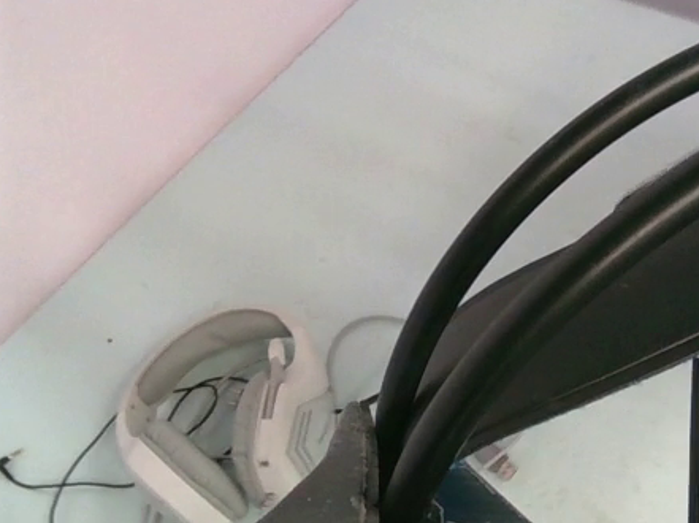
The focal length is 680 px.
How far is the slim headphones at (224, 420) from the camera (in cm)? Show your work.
True size ≈ 16.9 cm
Opposite edges: (136, 479), (320, 357)
Size in the image = √((320 - 136)² + (479 - 357)²) = 221 px
Distance = focal length × true size / size in the image = 680 × 16.9 / 221 = 52.0 cm
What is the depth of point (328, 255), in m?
0.695
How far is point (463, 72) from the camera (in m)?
0.787
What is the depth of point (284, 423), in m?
0.513
